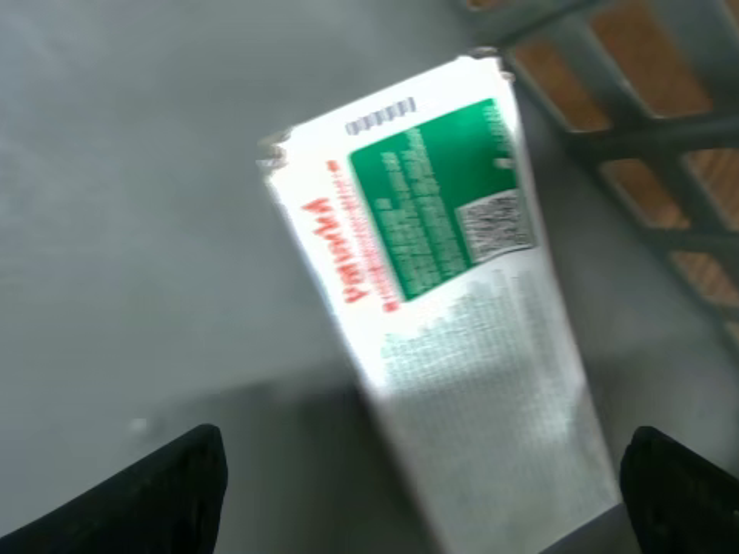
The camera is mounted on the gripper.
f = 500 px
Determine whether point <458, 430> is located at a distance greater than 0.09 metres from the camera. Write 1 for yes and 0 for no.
1
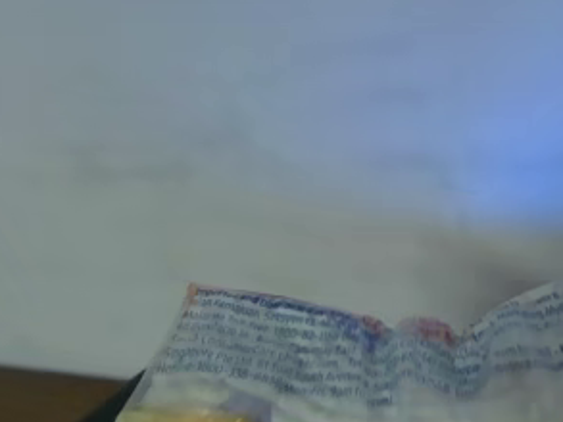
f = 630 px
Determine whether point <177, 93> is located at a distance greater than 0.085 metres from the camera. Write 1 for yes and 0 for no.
1
